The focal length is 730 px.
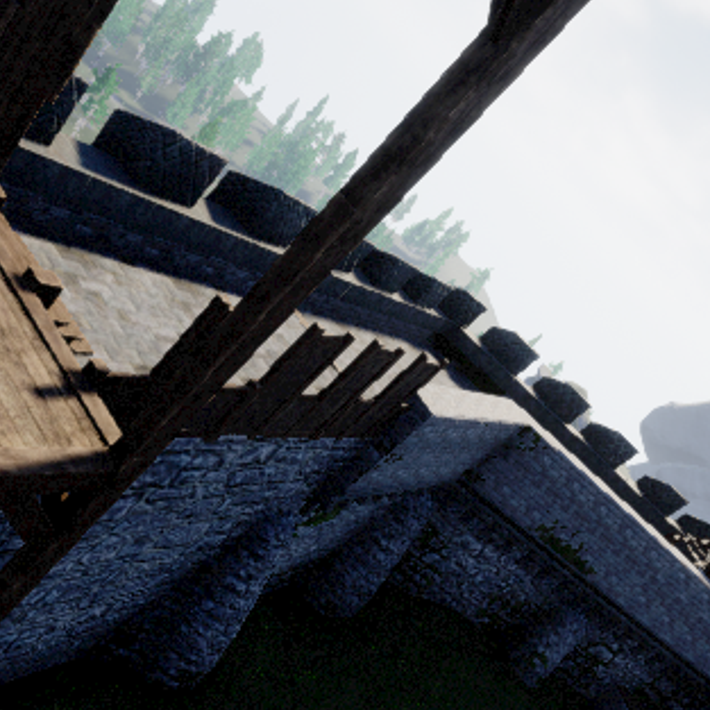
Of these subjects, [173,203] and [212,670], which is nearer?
[173,203]

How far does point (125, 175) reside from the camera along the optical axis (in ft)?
36.2

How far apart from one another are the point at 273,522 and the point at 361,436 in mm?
2761

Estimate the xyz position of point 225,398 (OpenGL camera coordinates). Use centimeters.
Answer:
(-171, -59, -927)

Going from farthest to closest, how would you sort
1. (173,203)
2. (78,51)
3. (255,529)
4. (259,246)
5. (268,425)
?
(255,529) → (259,246) → (173,203) → (268,425) → (78,51)

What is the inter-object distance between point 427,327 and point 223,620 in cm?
1152

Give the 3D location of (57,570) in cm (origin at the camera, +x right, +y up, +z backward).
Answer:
(-459, -331, -1032)

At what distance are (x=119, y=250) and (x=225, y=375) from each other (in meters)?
6.20

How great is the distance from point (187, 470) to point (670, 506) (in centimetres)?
2448

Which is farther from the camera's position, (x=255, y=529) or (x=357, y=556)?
(x=357, y=556)

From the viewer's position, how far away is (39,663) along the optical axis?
530 inches

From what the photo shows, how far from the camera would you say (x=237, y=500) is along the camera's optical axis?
1293 centimetres

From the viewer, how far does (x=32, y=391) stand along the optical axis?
20.5 ft

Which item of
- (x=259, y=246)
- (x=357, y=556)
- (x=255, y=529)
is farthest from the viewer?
(x=357, y=556)

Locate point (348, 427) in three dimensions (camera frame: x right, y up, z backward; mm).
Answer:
(-188, -1388, -13323)

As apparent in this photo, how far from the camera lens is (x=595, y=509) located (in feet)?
77.4

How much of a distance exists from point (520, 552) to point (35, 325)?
2106cm

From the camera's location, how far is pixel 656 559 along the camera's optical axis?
980 inches

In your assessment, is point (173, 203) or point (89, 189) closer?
point (89, 189)

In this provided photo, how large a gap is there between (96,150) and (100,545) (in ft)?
19.4

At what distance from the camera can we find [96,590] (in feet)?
39.7

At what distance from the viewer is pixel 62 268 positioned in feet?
32.1

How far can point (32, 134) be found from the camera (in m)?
9.27
